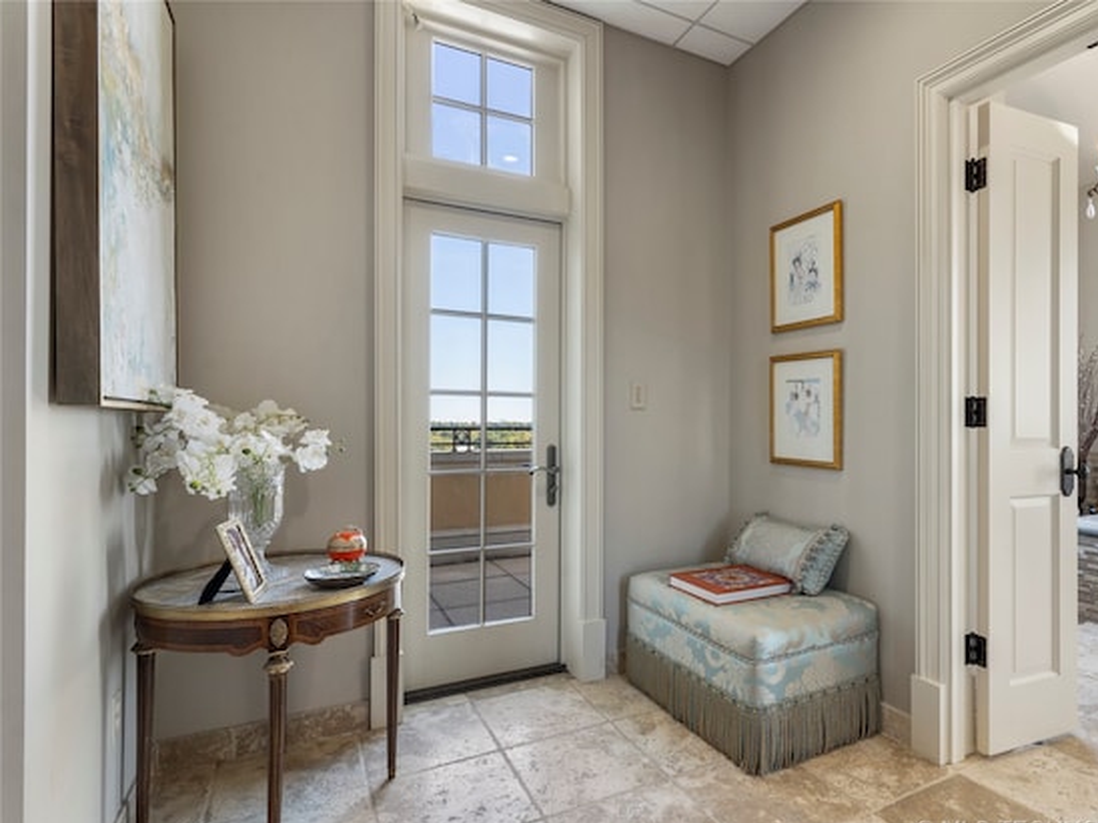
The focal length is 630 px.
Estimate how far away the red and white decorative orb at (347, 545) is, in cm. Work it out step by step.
Edge pixels: (326, 545), (368, 545)
True span ≈ 12.1 cm
Span in pixels = 368 - 326 = 42 px
Distance from the camera = focal length * true span / span in pixels = 630 * 12.1 / 42 = 181.5 cm
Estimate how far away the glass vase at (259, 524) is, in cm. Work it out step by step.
Edge pixels: (272, 465), (267, 579)
True span ≈ 33.5 cm
Span in pixels = sqrt((272 - 267)^2 + (579 - 465)^2) = 114 px
Distance from the camera = focal length * true span / span in pixels = 630 * 33.5 / 114 = 185.1 cm
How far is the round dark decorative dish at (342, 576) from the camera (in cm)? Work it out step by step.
Edge pixels: (303, 576), (378, 570)
True span ≈ 21.5 cm
Span in pixels = sqrt((378 - 303)^2 + (576 - 570)^2) = 75 px
Distance from the camera = focal length * true span / span in pixels = 630 * 21.5 / 75 = 180.6 cm
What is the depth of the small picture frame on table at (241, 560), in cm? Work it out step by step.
Edge pixels: (226, 520), (259, 596)
True span ≈ 21.3 cm
Span in pixels = sqrt((259 - 226)^2 + (596 - 520)^2) = 83 px
Distance from the camera = focal length * true span / span in pixels = 630 * 21.3 / 83 = 161.7 cm
